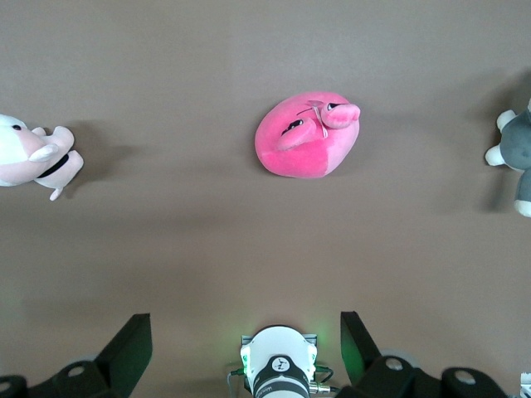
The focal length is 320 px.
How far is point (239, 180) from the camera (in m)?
0.671
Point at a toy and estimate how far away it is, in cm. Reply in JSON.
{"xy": [307, 134], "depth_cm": 48.5}
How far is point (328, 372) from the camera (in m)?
0.818
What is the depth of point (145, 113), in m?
0.629
